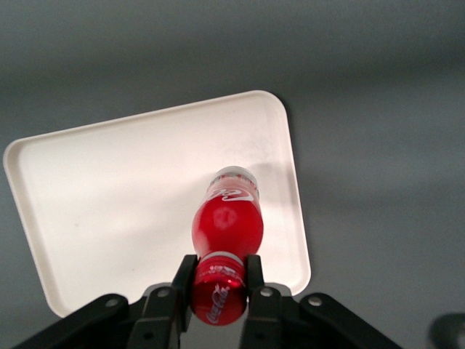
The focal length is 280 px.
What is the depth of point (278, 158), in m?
0.34
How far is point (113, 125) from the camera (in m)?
0.36
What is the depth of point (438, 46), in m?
0.31
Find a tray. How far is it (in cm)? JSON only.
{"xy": [109, 193], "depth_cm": 37.3}
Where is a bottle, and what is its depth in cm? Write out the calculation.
Position in the image: (228, 222)
Endpoints: (194, 245), (258, 246)
Size in the image = sqrt((258 - 194)^2 + (246 - 245)^2) = 64 px
Actual size: about 4.1 cm
Distance = focal length * actual size / size in the image = 280 * 4.1 / 64 = 17.9 cm
